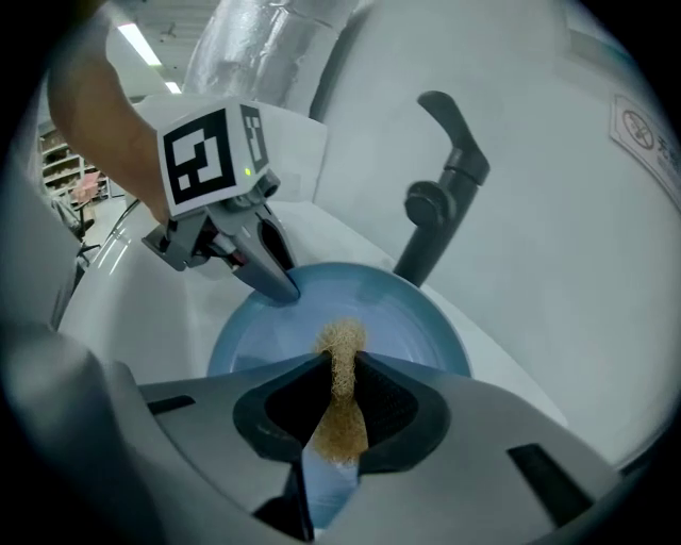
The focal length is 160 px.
* **measured depth of pixel (370, 302) (inches):** 6.7
* **depth difference (pixel (324, 260) farther than pixel (275, 330)) (inches):** 2.5
* **camera depth of pixel (304, 297) (inches):** 7.3
* **pixel (377, 294) z-depth (inches):** 6.6
* **d(pixel (324, 260), pixel (289, 234)) (inches):** 3.5
* **pixel (289, 234) distance from viewpoint (inches):** 10.6
* **straight-line distance pixel (275, 330) to pixel (408, 134) (inches):** 15.4
* **spatial distance pixel (370, 302) to pixel (377, 294) (inches):** 0.5
